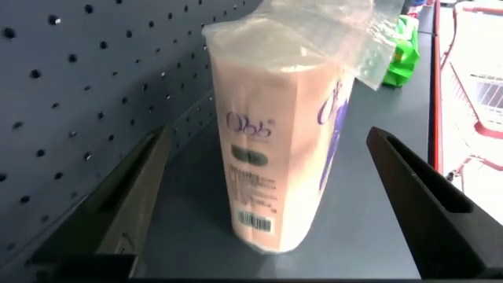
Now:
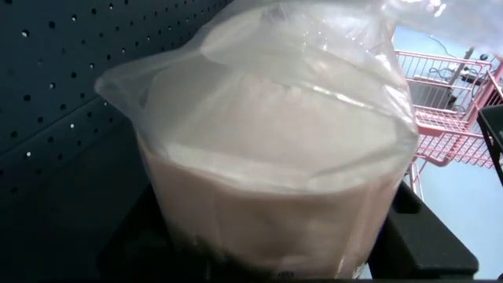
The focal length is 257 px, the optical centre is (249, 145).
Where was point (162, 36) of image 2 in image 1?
hidden
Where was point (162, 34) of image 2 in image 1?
hidden
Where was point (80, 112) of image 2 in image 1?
[194, 106]
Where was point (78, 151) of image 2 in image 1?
[188, 141]
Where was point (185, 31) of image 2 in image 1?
hidden
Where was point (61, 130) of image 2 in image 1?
[181, 122]
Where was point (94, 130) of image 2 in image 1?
[199, 123]
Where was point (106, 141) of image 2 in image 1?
[208, 132]
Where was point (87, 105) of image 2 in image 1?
[198, 101]
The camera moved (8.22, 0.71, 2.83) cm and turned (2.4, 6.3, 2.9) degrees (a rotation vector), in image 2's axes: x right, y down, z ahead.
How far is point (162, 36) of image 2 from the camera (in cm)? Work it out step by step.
Same point in image 1: hidden, so can't triangulate
Depth ~ 39.5 cm
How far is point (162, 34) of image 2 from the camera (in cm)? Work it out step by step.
Same point in image 1: hidden, so can't triangulate
Depth ~ 39.4 cm
